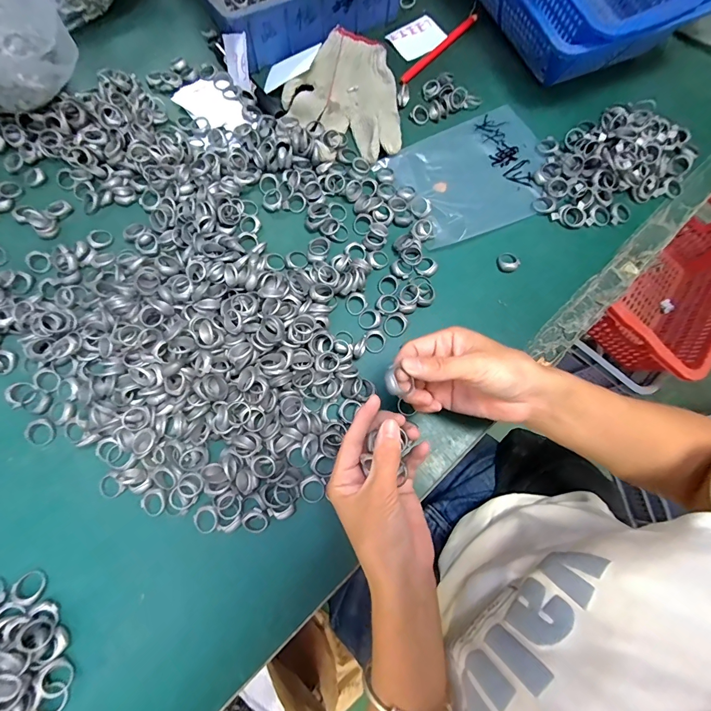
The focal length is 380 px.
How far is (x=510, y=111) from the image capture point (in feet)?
1.56

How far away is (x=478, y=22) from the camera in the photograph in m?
0.53

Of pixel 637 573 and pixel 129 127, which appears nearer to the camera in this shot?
pixel 637 573

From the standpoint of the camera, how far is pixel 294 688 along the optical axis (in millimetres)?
404

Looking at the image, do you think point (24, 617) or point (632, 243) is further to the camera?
point (632, 243)

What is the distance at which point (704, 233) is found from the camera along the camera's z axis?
944 millimetres

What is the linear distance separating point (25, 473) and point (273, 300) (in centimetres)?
27.0

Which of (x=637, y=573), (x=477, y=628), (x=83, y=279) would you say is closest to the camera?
(x=637, y=573)

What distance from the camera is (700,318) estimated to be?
93.6cm

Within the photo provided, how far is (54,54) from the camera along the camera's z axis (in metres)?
0.43

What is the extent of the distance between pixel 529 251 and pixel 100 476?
1.584 ft

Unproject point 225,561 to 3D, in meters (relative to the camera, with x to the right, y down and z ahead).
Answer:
(-0.110, 0.174, 0.321)

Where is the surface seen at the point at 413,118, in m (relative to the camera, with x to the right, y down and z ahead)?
(0.072, -0.293, 0.471)

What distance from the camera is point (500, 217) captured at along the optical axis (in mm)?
422

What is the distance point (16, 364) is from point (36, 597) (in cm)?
21.1

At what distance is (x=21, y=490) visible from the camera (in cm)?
33.7

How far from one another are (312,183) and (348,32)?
241 millimetres

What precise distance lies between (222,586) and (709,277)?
1225 millimetres

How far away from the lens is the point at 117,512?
33.1 cm

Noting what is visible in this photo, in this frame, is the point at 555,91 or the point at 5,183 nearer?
the point at 5,183

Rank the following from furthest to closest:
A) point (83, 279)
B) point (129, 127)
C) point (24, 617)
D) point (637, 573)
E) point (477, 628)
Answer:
point (129, 127)
point (83, 279)
point (24, 617)
point (477, 628)
point (637, 573)

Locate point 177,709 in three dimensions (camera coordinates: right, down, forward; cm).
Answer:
(-13.8, 27.4, 29.4)

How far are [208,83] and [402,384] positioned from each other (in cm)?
46.8
